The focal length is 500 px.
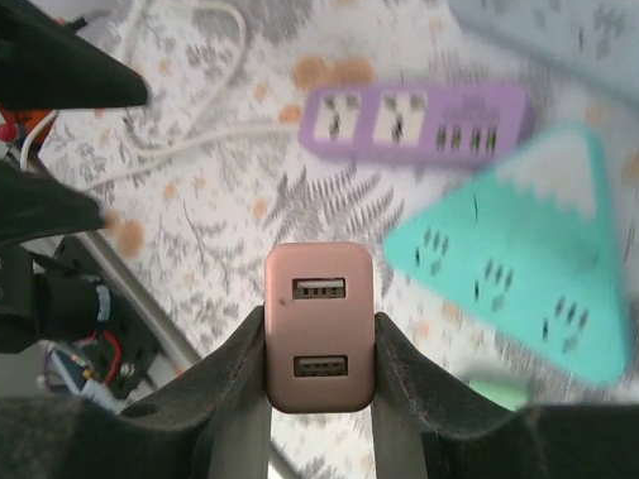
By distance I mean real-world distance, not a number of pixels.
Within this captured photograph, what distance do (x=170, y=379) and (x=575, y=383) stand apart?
1.074ft

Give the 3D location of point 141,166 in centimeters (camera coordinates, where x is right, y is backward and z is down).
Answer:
(-18.4, -51.8, -7.5)

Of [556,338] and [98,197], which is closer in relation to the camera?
[556,338]

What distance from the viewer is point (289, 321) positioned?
0.116 meters

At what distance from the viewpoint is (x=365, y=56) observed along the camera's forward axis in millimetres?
394

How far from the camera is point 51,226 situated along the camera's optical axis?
184mm

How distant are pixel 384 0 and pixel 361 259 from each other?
0.340 metres

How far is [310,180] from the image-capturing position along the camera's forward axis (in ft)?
1.310

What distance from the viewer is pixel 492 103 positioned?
0.982ft

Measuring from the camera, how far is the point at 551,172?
259 millimetres

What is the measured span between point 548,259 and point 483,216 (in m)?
0.042

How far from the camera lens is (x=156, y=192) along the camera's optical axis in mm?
497

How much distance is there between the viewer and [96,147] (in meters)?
0.568

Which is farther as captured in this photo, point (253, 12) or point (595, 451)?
point (253, 12)

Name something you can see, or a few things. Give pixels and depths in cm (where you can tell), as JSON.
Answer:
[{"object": "white cable", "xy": [176, 145]}, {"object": "pink USB charger plug", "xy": [319, 341], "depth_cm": 11.6}]

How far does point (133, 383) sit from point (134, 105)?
0.993 ft

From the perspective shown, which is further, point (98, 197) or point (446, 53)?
point (98, 197)

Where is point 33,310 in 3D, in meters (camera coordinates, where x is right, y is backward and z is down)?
(-0.240, -0.418, 0.060)
